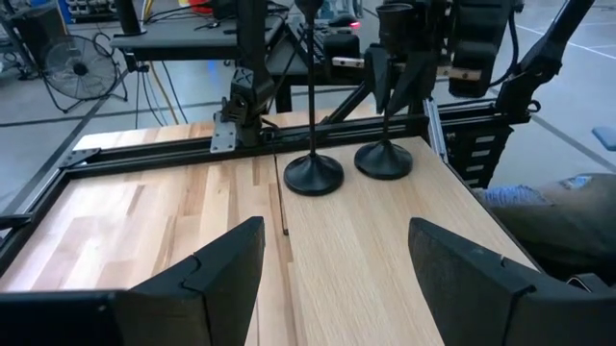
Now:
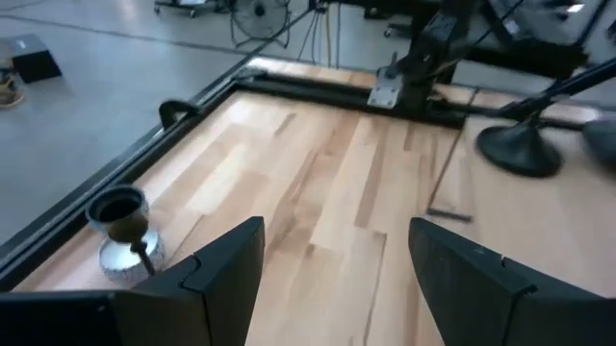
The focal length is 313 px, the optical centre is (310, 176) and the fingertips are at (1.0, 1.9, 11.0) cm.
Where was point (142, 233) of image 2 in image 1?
out of view
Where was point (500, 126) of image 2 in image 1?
[298, 159]
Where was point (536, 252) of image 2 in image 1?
[332, 255]
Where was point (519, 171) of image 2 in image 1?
[314, 193]
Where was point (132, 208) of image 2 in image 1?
out of view
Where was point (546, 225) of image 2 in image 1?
[336, 231]
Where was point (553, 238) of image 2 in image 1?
[342, 240]
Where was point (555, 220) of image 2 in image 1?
[342, 224]
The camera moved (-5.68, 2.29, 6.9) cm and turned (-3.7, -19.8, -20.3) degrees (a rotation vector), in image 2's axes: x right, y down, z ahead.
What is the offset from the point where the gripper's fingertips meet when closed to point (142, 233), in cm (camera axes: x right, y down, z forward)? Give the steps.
Match in image 1: out of view, so can't triangulate
Estimated depth ≈ 20.5 cm
Right of the camera ≈ -11.2 cm
Down from the camera ≈ 3.8 cm
From the fingertips = (right, down, depth) − fingertips = (-11.2, 3.8, 20.5) − (1.0, 1.9, 11.0) = (-12.2, 1.9, 9.5) cm
Between the fingers? no
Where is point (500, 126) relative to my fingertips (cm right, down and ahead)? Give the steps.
Match in image 1: (298, 159)
Lens distortion: small
Without the rotation = (298, 159) rotated by (3.7, 19.8, 20.3) degrees = (418, 154)
Disparity in x = 418 − 500 = -82 px
Pixels from centre = 418 − 310 = 108 px
Depth = (focal length × move right − pixels from centre × move ahead) ÷ disparity = (313 × (-5.68) − 108 × 6.9) ÷ (-82) = (-1777.84 − 745.2) ÷ (-82) = -2523.04 ÷ (-82) = 30.8 cm
Right of the camera ≈ 18.9 cm
Down from the camera ≈ -5.0 cm
From the fingertips = (right, down, depth) − fingertips = (18.9, -5.0, 30.8) − (1.0, 1.9, 11.0) = (17.9, -6.9, 19.8) cm
Between the fingers? no
